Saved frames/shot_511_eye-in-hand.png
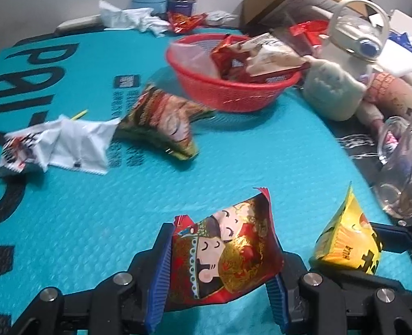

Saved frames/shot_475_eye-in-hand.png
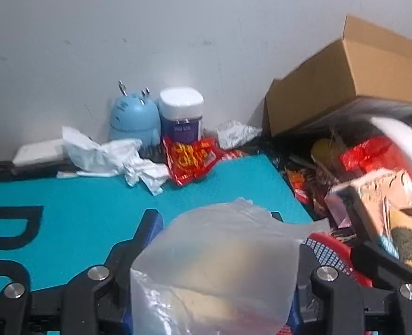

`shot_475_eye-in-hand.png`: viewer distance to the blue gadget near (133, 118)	42 cm.
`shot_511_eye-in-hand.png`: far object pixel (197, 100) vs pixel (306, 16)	Pixel (306, 16).
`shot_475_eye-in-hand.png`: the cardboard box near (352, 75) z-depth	33 cm.
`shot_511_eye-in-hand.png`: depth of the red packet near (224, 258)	10 cm.
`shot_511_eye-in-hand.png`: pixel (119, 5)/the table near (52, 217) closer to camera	The table near (52, 217).
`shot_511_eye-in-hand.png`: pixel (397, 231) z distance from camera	13 cm.
